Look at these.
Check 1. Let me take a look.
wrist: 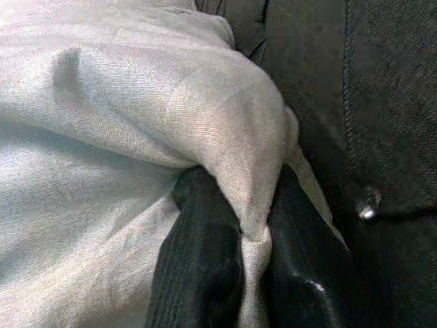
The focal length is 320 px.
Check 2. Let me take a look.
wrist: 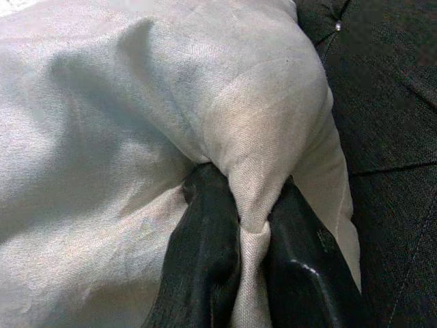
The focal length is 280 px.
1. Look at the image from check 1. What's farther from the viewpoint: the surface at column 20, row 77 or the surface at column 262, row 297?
surface at column 20, row 77
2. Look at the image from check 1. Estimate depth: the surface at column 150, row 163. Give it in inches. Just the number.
3.7
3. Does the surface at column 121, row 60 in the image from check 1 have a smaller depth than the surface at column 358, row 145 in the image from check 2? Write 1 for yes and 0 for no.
1
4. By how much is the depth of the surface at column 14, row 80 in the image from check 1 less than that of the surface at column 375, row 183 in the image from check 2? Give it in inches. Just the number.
6.5
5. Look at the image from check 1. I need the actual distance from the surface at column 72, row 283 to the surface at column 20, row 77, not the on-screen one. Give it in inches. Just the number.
2.2
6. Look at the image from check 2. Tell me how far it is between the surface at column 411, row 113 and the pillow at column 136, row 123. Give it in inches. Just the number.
9.3
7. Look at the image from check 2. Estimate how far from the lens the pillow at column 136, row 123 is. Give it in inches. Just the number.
3.5
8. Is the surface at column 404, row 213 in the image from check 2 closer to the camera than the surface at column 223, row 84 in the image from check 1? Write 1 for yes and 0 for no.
0
